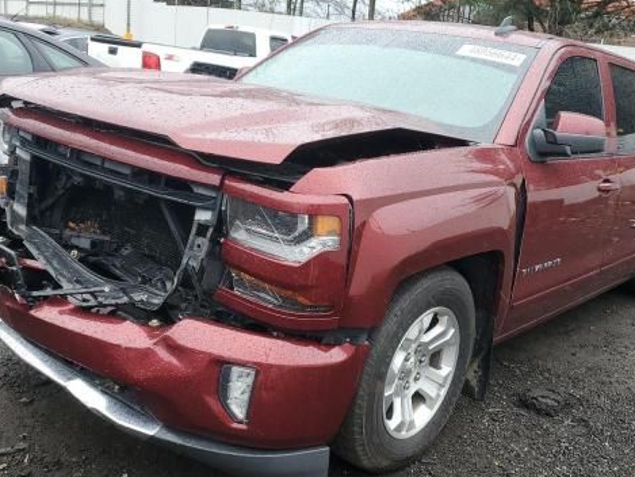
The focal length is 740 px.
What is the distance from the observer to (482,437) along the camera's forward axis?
3.43 m

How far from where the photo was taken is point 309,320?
2.37m

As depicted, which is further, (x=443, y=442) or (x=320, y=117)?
(x=443, y=442)

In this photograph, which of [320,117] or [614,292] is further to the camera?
[614,292]

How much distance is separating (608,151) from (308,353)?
2.55 metres

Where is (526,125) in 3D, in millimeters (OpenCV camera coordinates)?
(966, -524, 3407)

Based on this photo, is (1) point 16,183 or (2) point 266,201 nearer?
(2) point 266,201

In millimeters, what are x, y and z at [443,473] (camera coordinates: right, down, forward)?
(530, 988, 3080)

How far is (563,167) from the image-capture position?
358 centimetres

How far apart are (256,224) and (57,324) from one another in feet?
2.59

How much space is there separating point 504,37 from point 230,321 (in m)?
2.39

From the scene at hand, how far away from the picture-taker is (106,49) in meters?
10.8

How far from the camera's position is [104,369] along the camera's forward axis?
95.9 inches

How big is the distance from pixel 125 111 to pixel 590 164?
8.05ft

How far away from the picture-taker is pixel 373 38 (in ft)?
13.7

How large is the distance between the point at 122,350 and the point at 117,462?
75 centimetres

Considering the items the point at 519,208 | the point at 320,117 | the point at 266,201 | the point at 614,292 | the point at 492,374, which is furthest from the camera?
the point at 614,292

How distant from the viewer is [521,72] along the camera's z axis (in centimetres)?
364

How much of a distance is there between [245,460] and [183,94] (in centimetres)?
142

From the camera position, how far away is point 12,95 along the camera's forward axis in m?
3.06

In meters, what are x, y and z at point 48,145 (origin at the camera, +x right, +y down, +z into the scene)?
(-1.07, -0.37, 2.98)

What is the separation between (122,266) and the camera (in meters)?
2.86

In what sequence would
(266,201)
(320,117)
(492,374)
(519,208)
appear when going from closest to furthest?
1. (266,201)
2. (320,117)
3. (519,208)
4. (492,374)
